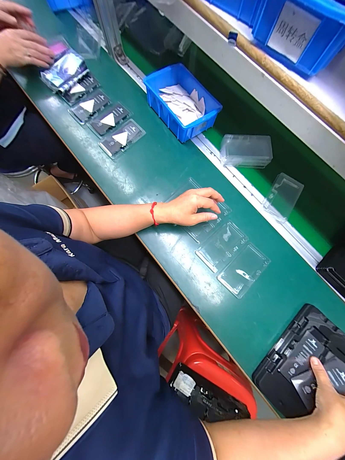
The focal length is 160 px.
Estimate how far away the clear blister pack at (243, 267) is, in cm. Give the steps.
Edge pixels: (260, 251), (227, 289)
Actual size ≈ 12.5 cm
Size in pixels = √((260 − 227)² + (289 − 251)²) = 50 px
Distance = focal length × actual size / size in pixels = 160 × 12.5 / 50 = 40.0 cm
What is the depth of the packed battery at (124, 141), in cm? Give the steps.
Edge pixels: (105, 152), (138, 124)
Actual size ≈ 12.5 cm
Size in pixels = √((138 − 105)² + (152 − 124)²) = 43 px
Distance = focal length × actual size / size in pixels = 160 × 12.5 / 43 = 46.5 cm
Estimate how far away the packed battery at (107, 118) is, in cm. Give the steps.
Edge pixels: (92, 130), (124, 107)
Actual size ≈ 11.9 cm
Size in pixels = √((124 − 92)² + (130 − 107)²) = 39 px
Distance = focal length × actual size / size in pixels = 160 × 11.9 / 39 = 48.8 cm
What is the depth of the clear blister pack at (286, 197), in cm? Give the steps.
Edge pixels: (293, 178), (273, 216)
Actual size ≈ 11.8 cm
Size in pixels = √((293 − 273)² + (216 − 178)²) = 43 px
Distance = focal length × actual size / size in pixels = 160 × 11.8 / 43 = 43.9 cm
